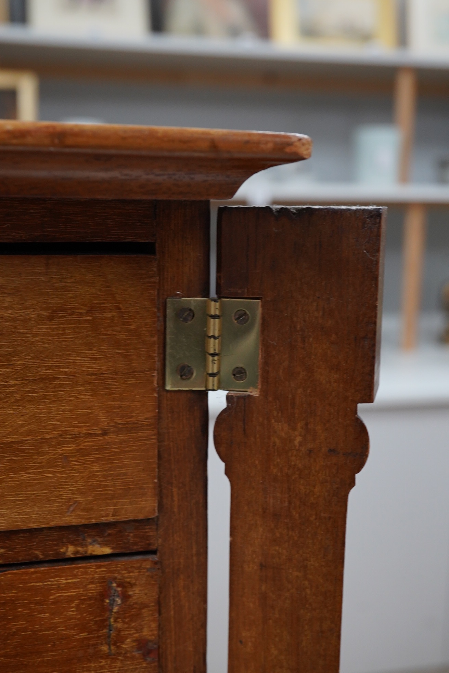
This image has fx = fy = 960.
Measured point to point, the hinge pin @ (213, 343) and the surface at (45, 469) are 8.5 cm apart.
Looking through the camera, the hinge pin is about 39.6 cm away.
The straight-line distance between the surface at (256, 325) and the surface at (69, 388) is 8.1 cm.
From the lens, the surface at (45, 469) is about 39.0 cm away.
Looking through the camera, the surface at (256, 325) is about 39.7 cm away.
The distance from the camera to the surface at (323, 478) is 40.4 cm.
